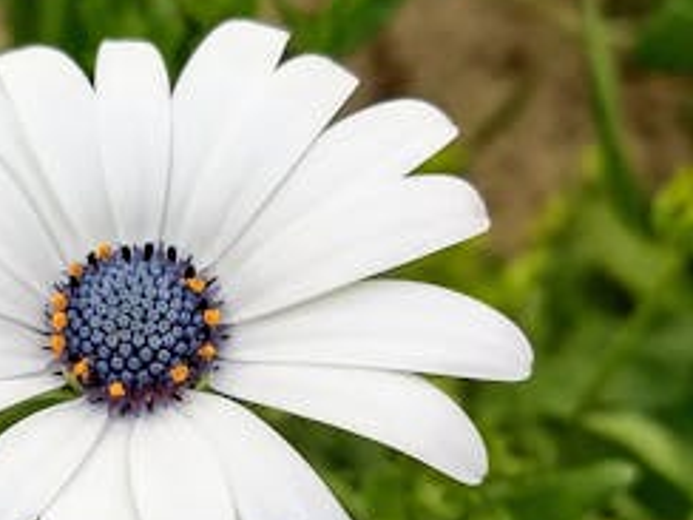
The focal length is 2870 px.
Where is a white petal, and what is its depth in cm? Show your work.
Location: (387, 333)
Endpoints: (231, 331), (529, 342)
Size in the image = sqrt((529 - 231)^2 + (342 - 331)^2) = 298 px
Actual size ≈ 2.6 cm
Depth = focal length * actual size / size in the image = 2870 * 2.6 / 298 = 25.0 cm
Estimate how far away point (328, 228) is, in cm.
26.3
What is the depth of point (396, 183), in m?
0.259
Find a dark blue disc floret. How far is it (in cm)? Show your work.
Location: (134, 325)
Endpoints: (49, 325), (220, 325)
Size in the image = 220 - 49 = 171 px
Actual size ≈ 1.6 cm
Depth = focal length * actual size / size in the image = 2870 * 1.6 / 171 = 26.9 cm
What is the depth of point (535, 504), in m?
0.314
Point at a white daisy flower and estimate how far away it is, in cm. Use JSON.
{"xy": [140, 319], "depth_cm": 26.7}
